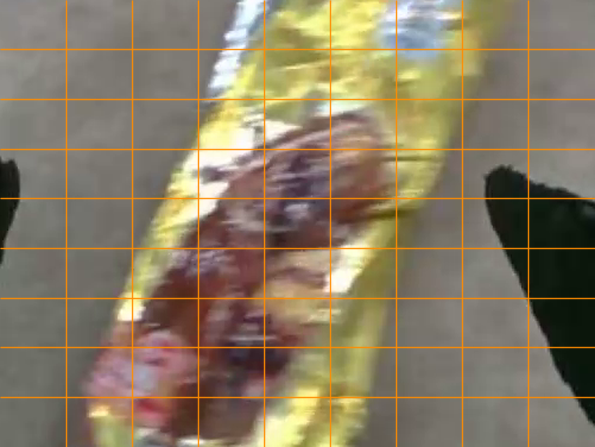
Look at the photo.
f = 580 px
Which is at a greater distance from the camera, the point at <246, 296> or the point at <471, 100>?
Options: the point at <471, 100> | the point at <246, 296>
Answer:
the point at <471, 100>
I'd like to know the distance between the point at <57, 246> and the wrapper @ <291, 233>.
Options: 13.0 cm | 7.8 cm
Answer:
7.8 cm
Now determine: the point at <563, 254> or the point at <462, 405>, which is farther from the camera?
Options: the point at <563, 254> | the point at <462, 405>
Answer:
the point at <462, 405>
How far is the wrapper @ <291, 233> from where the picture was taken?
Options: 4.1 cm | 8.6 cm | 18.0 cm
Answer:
18.0 cm
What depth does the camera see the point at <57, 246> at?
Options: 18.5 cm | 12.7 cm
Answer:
18.5 cm
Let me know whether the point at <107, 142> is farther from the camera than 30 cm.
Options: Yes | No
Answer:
No
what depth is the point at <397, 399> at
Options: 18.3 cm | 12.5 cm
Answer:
18.3 cm
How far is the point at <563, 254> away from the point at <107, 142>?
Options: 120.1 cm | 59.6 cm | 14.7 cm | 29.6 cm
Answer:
14.7 cm
